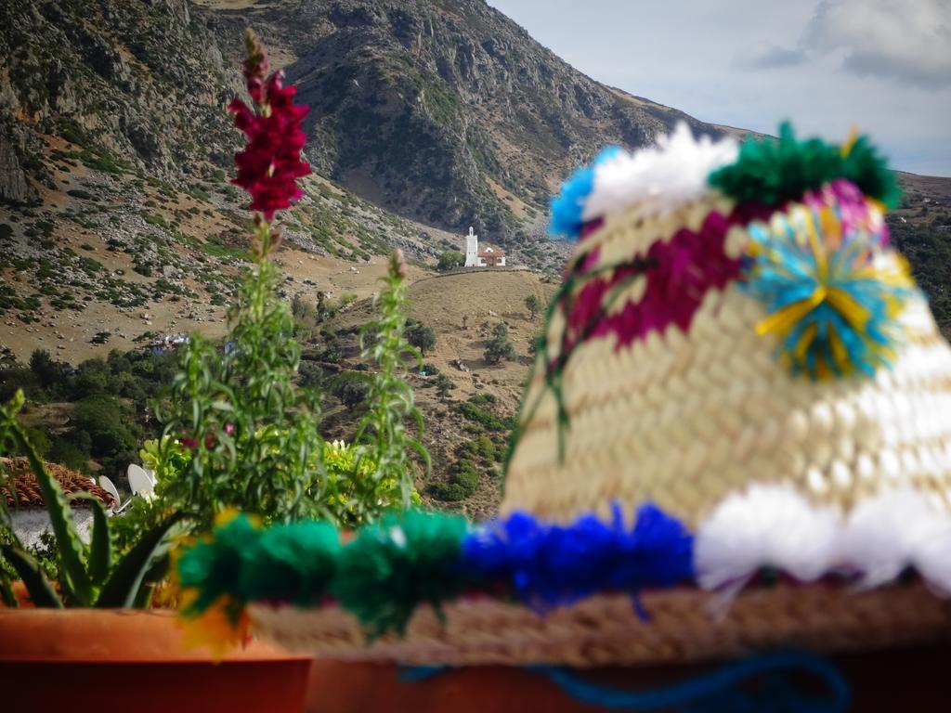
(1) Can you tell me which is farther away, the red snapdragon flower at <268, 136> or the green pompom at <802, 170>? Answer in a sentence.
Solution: Of the red snapdragon flower at <268, 136> and the green pompom at <802, 170>, the more distant from the viewpoint is the red snapdragon flower.
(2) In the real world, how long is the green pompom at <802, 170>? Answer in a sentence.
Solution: The real-world length of the green pompom at <802, 170> comes to approximately 0.080 m.
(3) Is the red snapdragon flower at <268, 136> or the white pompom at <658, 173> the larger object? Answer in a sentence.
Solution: Of the white pompom at <658, 173> and the red snapdragon flower at <268, 136>, the bigger one in real life is the red snapdragon flower.
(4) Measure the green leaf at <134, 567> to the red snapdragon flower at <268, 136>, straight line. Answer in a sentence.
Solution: Between the green leaf at <134, 567> and the red snapdragon flower at <268, 136>, the distance is 0.350 m.
